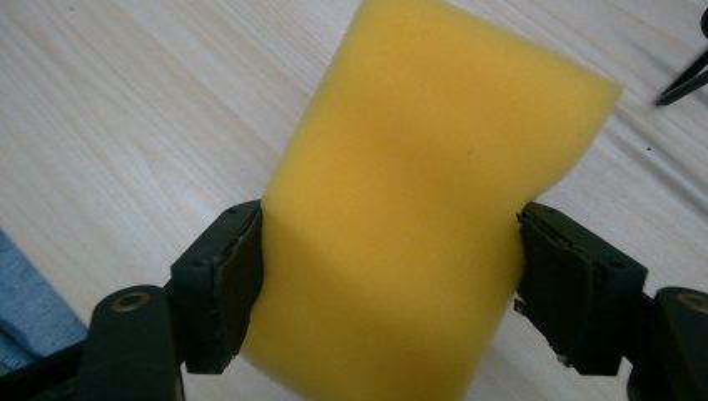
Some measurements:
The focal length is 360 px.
Input: For my depth test, please say which of the point at 396,162 and the point at 637,353 is the farther object.
Output: The point at 396,162 is the more distant one.
Input: Is the yellow sponge near 426,208 farther from the camera than the point at 69,336? (yes/no)
Output: No.
Input: Checking: how far is the point at 366,301 from my camera right now?
Output: Somewhere near 91 millimetres.
Input: Depth estimate for the point at 633,288, please.
Output: 65 millimetres, roughly.
